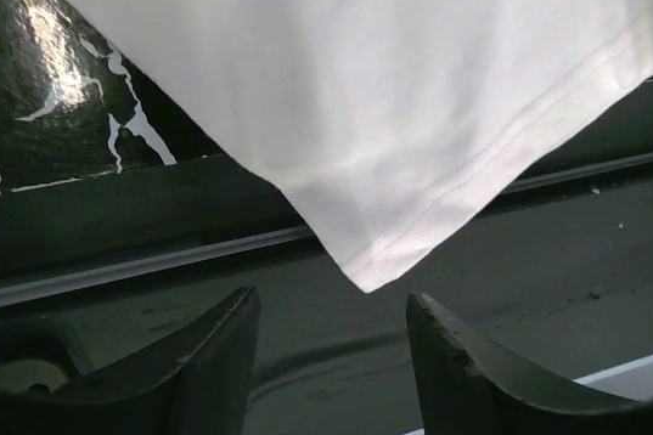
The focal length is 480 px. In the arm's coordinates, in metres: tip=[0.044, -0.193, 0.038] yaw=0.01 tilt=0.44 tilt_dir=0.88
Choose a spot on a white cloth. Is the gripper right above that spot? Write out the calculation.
White cloth: pixel (389, 83)
Where the gripper would land: (308, 255)
Offset right in the image ≈ 0.029 m
Offset up in the image ≈ 0.061 m
Image right, in the arm's axes = (cos(yaw), sin(yaw)) = (cos(0.01), sin(0.01)) = (1.000, 0.010)
Image up, in the arm's axes = (-sin(yaw), cos(yaw)) = (-0.010, 1.000)
Move = offset right · image right + offset up · image up = 0.029 · (1.000, 0.010) + 0.061 · (-0.010, 1.000) = (0.028, 0.061) m
Goal = tip + move = (0.044, -0.193) + (0.028, 0.061) = (0.072, -0.132) m
Length of the move = √(0.028² + 0.061²) = 0.067 m
Lined up (within 0.02 m)? 0.067 ≥ 0.02, so no
